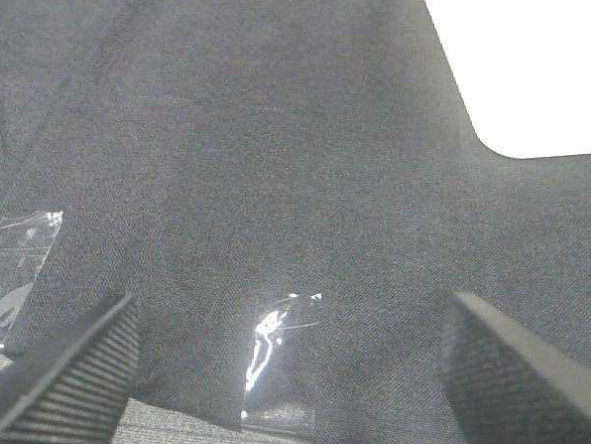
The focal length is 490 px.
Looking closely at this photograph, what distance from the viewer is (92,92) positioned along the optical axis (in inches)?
17.69

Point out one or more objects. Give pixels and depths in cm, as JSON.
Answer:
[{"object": "black cloth", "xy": [271, 128], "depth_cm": 43.3}]

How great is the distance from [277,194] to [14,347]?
0.210 metres

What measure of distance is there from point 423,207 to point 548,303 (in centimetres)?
10.9

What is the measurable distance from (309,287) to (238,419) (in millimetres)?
98

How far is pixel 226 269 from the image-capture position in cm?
36.3

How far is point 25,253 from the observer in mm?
366

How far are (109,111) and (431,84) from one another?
0.294 metres

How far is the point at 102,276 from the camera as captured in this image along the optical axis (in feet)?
1.173

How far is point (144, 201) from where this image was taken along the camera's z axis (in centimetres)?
39.1

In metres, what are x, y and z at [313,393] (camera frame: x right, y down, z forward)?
(0.012, 0.109, 0.322)

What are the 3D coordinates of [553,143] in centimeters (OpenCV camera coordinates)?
(21.5, -6.6, 41.7)

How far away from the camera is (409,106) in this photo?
44.7 cm

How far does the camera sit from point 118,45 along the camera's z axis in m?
0.483

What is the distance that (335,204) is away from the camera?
1.290 ft

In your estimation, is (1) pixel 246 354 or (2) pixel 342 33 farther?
(2) pixel 342 33

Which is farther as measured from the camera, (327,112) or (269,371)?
(327,112)
